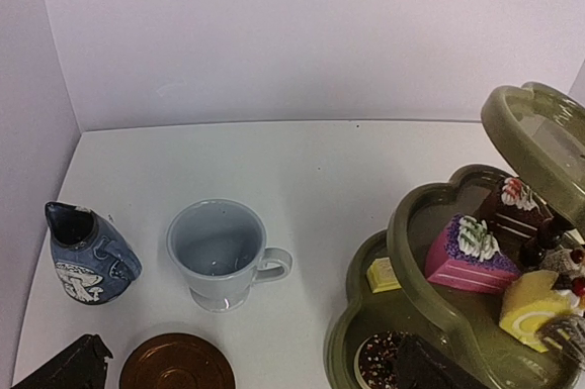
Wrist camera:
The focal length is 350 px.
How far away is the coaster located at [177, 385] from the hand's fingertips? 9.5 in
